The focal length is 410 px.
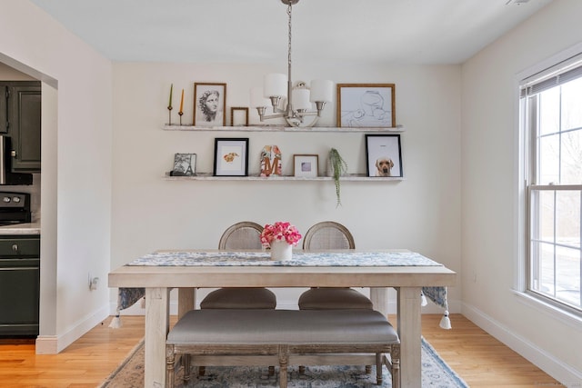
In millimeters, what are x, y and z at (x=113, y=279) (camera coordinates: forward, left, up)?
(2297, 994, -478)

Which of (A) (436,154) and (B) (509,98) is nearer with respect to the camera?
(B) (509,98)

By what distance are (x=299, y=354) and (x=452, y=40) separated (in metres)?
2.92

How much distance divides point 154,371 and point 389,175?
2843mm

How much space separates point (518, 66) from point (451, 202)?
1.52 metres

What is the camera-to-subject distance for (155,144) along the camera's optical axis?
13.9 ft

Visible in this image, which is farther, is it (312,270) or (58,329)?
(58,329)

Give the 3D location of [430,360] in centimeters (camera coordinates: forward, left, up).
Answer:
(305, -104, -124)

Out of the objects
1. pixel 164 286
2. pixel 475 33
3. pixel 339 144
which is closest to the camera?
pixel 164 286

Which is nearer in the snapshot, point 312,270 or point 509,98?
point 312,270

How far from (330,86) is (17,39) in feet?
7.00

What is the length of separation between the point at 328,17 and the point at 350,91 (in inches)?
47.4

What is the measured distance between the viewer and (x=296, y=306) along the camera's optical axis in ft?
13.9

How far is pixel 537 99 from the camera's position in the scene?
10.2 feet

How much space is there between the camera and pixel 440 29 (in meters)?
3.35

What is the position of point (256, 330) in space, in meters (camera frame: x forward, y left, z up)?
(2.29, 0.19, -0.76)

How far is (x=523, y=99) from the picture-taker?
318cm

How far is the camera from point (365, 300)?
113 inches

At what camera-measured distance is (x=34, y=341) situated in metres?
3.46

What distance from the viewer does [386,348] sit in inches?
90.2

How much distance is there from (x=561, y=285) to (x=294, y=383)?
1955 mm

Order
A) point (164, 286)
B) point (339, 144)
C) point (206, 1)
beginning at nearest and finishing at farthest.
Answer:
point (164, 286) → point (206, 1) → point (339, 144)

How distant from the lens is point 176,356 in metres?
2.37
